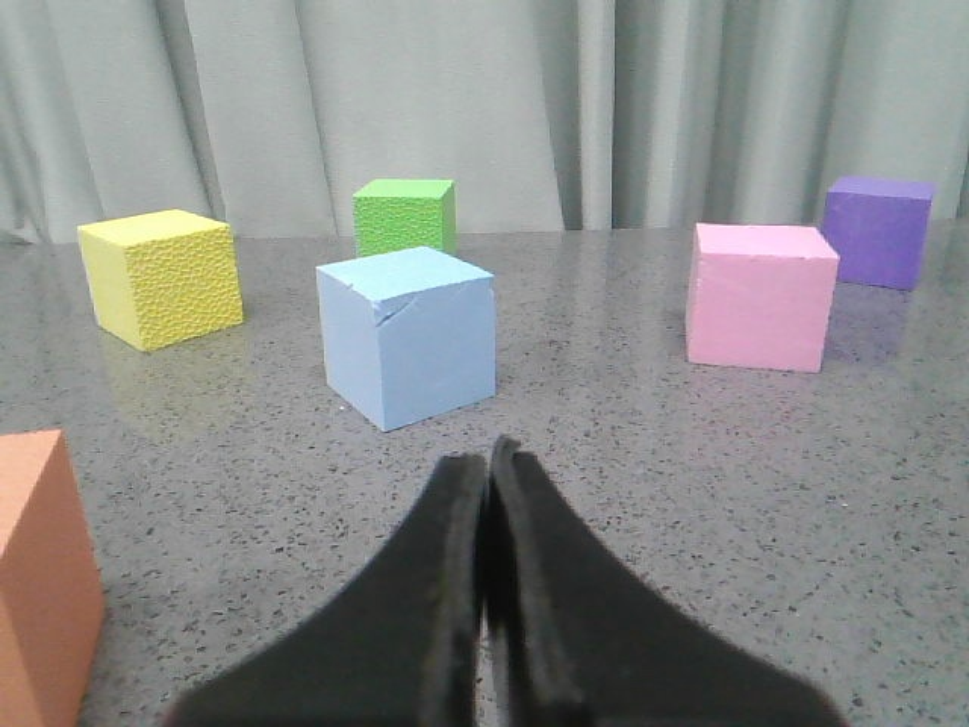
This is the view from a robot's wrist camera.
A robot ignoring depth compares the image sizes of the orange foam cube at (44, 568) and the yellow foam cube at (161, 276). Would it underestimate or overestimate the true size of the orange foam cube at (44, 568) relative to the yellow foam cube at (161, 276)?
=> overestimate
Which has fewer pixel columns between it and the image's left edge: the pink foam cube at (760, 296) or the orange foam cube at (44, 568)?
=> the orange foam cube
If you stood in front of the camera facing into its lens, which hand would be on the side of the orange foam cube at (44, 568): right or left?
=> right
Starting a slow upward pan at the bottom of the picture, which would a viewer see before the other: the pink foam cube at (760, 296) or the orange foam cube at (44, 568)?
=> the orange foam cube
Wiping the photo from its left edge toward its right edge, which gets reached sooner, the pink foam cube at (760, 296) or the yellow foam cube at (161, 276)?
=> the yellow foam cube
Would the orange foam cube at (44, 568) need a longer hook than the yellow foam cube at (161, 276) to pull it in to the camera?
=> no
